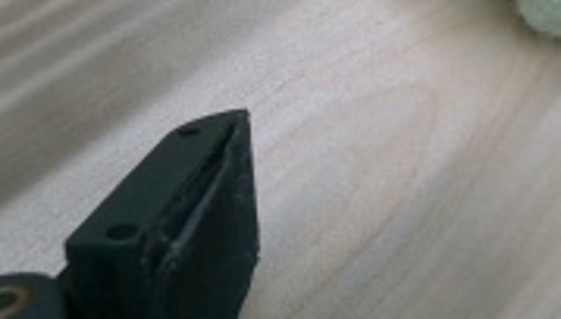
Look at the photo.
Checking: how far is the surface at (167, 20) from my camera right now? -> Around 13.7 cm.
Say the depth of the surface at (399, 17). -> Around 14.3 cm.
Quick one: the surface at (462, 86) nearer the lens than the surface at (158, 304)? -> Nope.
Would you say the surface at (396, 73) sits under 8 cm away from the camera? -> Nope.
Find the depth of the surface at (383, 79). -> Around 13.6 cm.
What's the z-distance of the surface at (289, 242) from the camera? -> Around 12.1 cm.
